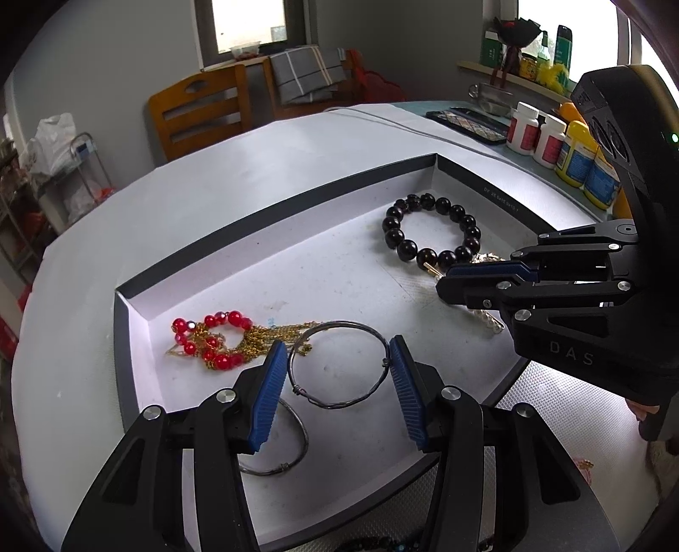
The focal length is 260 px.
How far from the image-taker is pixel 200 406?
0.222 feet

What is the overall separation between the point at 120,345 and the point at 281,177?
238 mm

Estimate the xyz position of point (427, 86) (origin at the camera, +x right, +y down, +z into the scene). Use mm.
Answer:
(376, -825, 835)

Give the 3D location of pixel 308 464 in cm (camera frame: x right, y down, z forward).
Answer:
(-1.5, 8.9, 10.4)

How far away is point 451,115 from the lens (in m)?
0.420

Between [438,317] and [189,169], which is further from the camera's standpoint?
[189,169]

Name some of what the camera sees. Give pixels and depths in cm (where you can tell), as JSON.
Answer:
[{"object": "tray", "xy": [272, 212], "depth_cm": 17.0}, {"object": "thin silver bangle", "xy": [340, 365]}, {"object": "red beads", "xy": [212, 339], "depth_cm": 14.2}, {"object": "dark bracelet", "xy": [433, 233]}]

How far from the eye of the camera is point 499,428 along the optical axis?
61mm

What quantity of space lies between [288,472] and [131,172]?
1261 millimetres

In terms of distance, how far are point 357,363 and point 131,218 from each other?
337mm

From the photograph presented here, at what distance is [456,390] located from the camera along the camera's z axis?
0.246 feet

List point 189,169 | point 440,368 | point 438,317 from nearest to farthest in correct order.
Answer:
point 440,368, point 438,317, point 189,169

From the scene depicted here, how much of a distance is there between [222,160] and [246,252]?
0.246m

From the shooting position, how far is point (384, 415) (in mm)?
119

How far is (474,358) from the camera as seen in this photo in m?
0.134

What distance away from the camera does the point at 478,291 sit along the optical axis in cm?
12.4

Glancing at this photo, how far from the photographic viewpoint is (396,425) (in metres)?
0.115

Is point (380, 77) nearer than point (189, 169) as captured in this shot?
No
